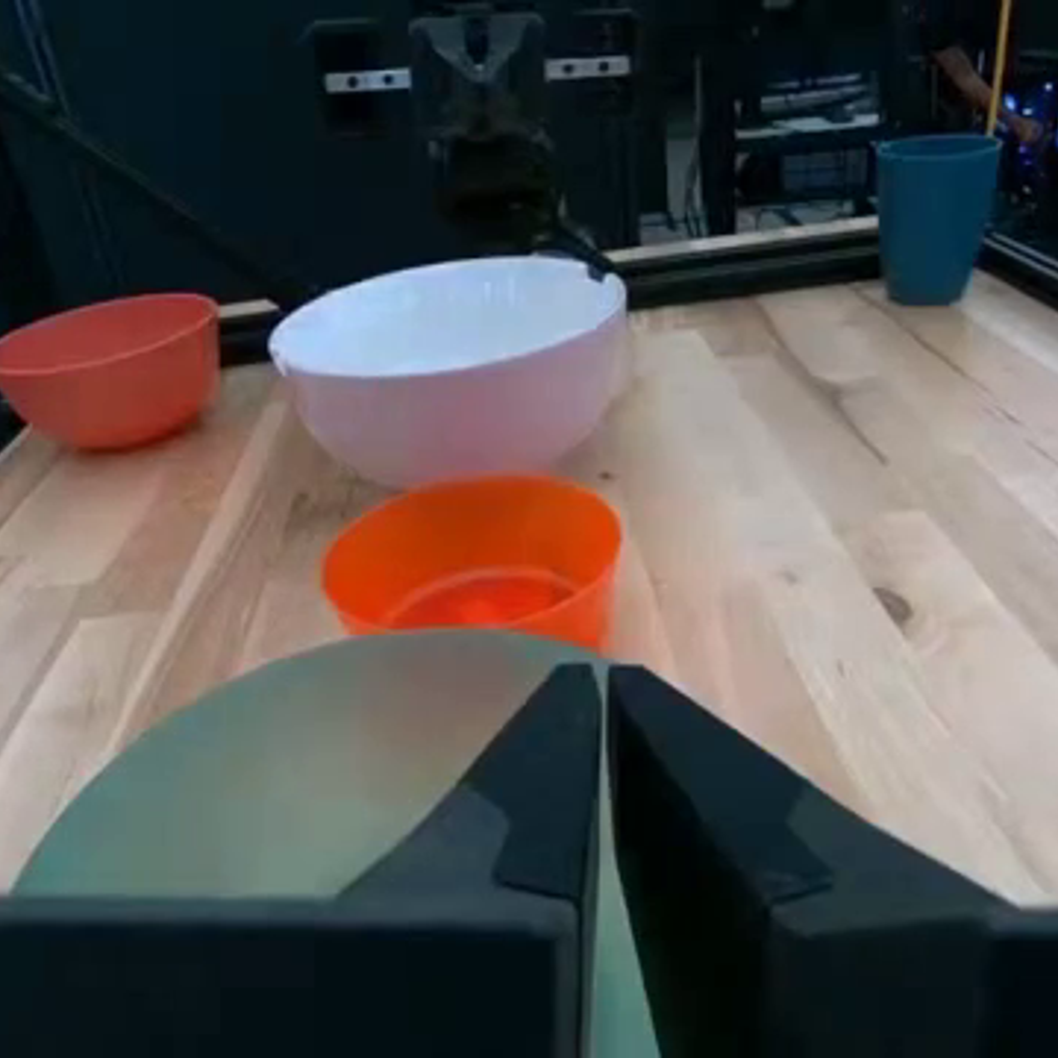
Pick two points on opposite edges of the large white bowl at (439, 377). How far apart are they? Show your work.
Real span ≈ 16.2 cm
Edge pixels: (294, 391), (624, 349)
Span in the image = √((624 − 294)² + (391 − 349)²) = 333 px
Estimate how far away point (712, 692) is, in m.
0.350
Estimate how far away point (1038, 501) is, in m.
0.432
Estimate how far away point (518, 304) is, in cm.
54.2
